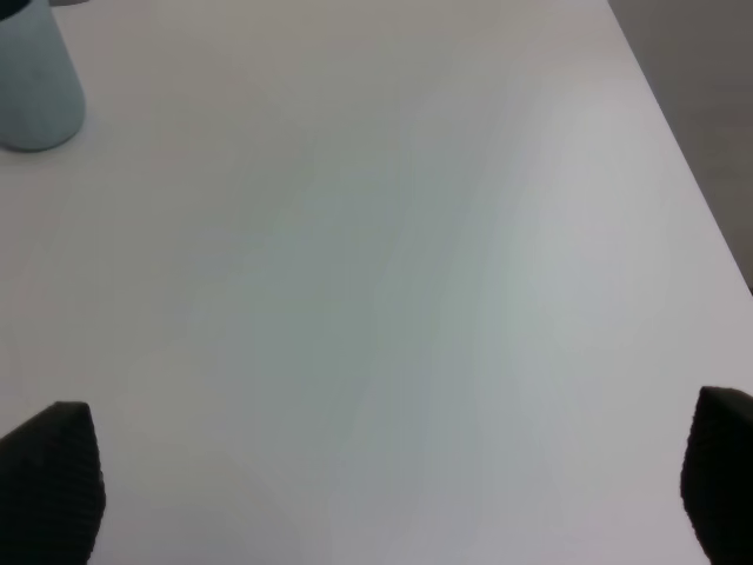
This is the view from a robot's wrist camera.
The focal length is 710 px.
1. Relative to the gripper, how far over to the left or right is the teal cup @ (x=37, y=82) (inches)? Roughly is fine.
left 8 in
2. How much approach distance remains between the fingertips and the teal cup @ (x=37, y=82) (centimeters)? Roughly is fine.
~37 cm
